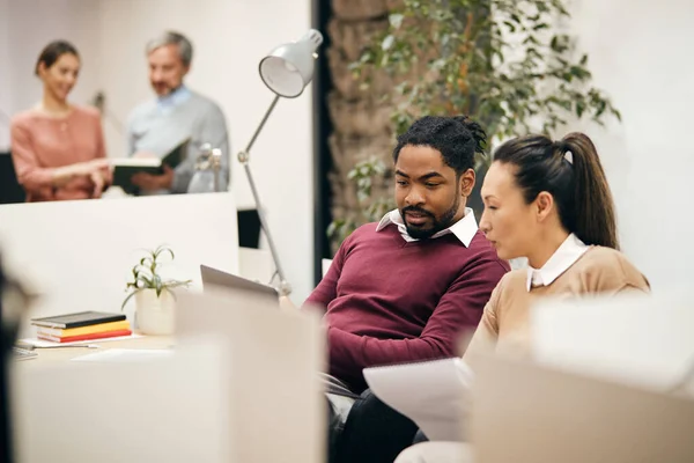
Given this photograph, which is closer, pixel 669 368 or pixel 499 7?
pixel 669 368

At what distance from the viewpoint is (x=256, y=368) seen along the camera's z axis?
122 centimetres

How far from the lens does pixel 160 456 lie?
1.08 meters

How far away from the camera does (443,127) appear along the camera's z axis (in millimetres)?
2469

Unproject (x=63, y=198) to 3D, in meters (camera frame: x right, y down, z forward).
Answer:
(-1.42, -0.16, 4.77)

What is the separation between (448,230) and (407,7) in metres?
1.71

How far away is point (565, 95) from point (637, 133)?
14.8 inches

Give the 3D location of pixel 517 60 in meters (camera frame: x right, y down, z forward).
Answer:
(0.73, -0.73, 4.07)

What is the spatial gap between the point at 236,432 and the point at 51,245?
1.73m

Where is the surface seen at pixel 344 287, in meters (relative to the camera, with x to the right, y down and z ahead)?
(-0.01, 0.15, 2.57)

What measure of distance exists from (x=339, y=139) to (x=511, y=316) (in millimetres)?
3494

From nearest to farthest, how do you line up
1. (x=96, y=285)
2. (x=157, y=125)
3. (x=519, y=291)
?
(x=519, y=291)
(x=96, y=285)
(x=157, y=125)

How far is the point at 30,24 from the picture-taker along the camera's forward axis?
21.9 feet

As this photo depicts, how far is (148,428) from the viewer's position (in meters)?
1.08

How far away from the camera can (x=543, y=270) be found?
1885mm

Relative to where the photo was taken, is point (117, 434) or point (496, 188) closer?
point (117, 434)

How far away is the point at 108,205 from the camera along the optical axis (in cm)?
292

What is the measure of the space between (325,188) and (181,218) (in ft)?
7.82

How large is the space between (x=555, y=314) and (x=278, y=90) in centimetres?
216

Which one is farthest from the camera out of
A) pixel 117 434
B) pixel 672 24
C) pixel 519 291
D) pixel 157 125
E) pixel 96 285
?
pixel 157 125

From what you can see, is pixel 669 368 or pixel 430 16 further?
pixel 430 16

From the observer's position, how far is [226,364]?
1.14 meters

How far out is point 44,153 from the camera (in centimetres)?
493
